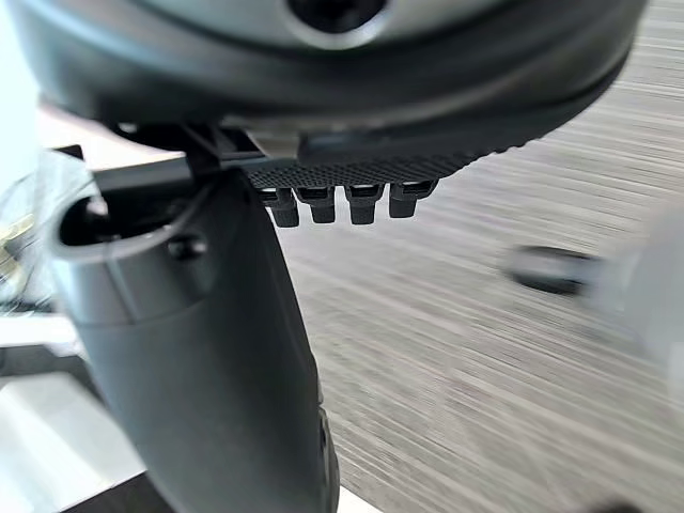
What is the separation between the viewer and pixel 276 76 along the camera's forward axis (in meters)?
0.044

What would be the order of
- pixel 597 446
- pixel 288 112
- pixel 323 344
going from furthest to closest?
pixel 323 344 > pixel 597 446 > pixel 288 112

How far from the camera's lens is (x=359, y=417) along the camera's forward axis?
63.3cm

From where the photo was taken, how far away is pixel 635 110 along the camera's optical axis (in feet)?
1.824

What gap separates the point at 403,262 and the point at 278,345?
0.598 metres

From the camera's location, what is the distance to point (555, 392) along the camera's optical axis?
52.8 cm

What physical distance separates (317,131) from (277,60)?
0.013m

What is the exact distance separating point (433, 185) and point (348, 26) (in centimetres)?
7.3

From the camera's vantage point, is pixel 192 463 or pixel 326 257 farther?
pixel 326 257

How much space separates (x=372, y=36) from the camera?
0.133 feet

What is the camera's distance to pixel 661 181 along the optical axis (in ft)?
1.736

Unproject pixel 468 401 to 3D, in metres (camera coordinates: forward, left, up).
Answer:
(0.570, -0.210, -0.244)

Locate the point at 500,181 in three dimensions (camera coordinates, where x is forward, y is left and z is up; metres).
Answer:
(0.607, -0.284, 0.153)

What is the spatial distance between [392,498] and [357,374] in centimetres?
22.2

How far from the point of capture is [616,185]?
21.69 inches

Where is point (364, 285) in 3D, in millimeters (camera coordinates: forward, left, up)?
(669, -33, -49)

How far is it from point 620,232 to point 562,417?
319 millimetres

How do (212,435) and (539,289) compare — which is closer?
(212,435)

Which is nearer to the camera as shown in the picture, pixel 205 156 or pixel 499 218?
pixel 205 156

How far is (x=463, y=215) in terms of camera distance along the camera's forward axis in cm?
62.1

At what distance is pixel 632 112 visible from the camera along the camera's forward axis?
0.556m

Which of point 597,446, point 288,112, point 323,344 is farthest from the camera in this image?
point 323,344

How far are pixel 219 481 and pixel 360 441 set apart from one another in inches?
25.19
